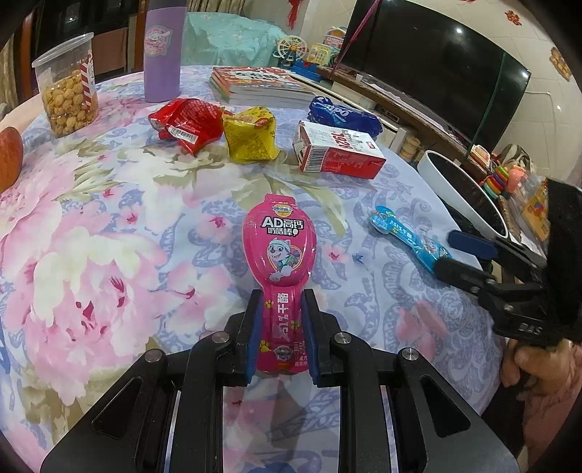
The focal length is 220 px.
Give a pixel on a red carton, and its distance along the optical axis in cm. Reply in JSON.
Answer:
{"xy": [338, 152], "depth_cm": 18.9}

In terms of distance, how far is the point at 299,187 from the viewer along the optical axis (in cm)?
18.6

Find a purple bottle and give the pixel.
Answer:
[162, 51]

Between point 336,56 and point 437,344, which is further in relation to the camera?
point 336,56

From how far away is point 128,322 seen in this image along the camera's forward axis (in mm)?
97

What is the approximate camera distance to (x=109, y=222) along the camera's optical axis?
126 millimetres

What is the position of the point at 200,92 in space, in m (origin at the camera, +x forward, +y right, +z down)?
(0.304, -0.134, -0.250)

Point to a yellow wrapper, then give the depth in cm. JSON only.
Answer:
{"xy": [250, 136], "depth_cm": 16.6}

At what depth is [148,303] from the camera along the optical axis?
0.351 ft

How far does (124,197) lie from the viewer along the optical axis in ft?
0.460

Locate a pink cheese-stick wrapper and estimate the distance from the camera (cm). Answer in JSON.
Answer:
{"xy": [278, 251], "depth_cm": 12.1}

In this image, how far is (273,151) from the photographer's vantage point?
0.170 metres

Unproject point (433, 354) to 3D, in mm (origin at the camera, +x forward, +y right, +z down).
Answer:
(119, 111, 83)

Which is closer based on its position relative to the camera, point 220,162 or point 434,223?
point 220,162

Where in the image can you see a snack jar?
(68, 95)

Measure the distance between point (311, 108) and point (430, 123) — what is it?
1.207 metres

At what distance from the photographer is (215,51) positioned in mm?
1156

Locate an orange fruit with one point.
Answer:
(9, 156)

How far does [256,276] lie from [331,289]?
5.0 centimetres

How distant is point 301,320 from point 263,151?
0.432ft

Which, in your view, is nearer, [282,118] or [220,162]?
[220,162]

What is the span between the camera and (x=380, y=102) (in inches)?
41.46

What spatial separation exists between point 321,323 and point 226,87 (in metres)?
0.347
